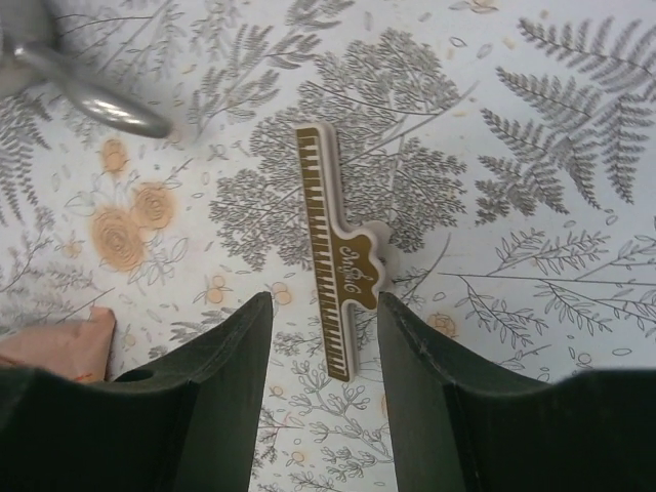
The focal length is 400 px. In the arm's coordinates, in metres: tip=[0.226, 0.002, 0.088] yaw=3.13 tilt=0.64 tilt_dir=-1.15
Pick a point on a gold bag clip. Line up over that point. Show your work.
Gold bag clip: pixel (337, 278)
Going straight down, the gripper lands at: (359, 256)
Error right in the image ≈ -0.014 m
Error up in the image ≈ -0.016 m
Image right, in the arm's axes = (cos(yaw), sin(yaw)) = (cos(3.13), sin(3.13)) = (-1.000, 0.012)
Image up, in the arm's axes = (-sin(yaw), cos(yaw)) = (-0.012, -1.000)
Move = error right × image right + error up × image up = -0.014 × (-1.000, 0.012) + (-0.016) × (-0.012, -1.000) = (0.014, 0.016) m
New position = tip + move = (0.226, 0.002) + (0.014, 0.016) = (0.240, 0.018) m
Distance to move = √(0.014² + 0.016²) = 0.021 m
Lined up to begin with (within 0.02 m)? 0.021 ≥ 0.02, so no
